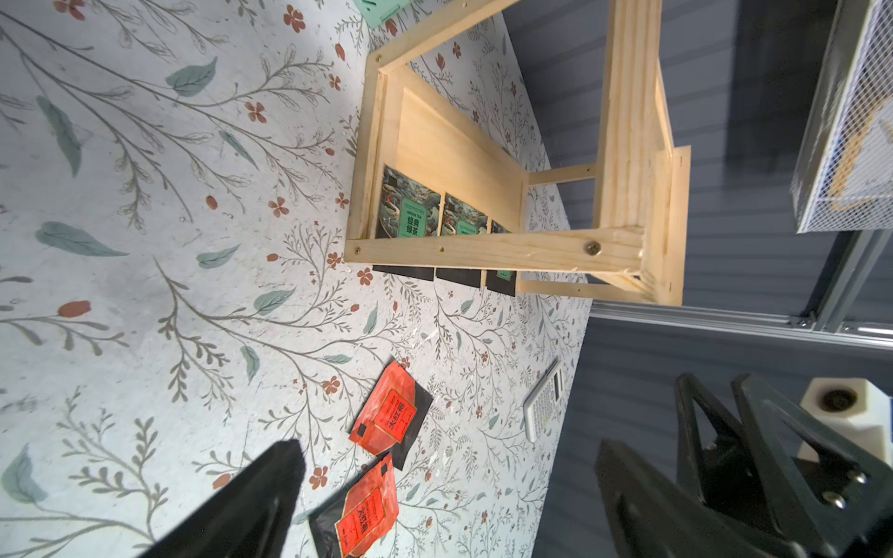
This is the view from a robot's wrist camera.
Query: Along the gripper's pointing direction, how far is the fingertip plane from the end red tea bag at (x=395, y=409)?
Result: 17.4 cm
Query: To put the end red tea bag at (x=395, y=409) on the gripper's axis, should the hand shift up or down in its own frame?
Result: down
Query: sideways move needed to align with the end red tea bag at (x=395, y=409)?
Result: left 5.3 cm
